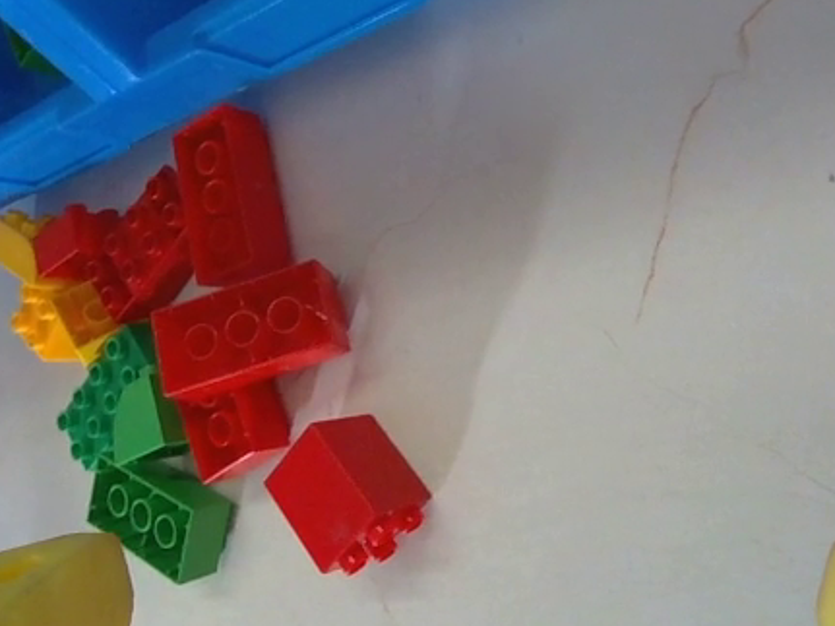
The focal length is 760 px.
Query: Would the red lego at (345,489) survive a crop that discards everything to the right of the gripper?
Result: yes
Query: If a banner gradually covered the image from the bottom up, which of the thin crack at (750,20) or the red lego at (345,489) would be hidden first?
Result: the red lego
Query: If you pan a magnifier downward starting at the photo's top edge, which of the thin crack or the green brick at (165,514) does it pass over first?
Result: the thin crack
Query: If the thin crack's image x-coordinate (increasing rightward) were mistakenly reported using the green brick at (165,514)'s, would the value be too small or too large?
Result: too small
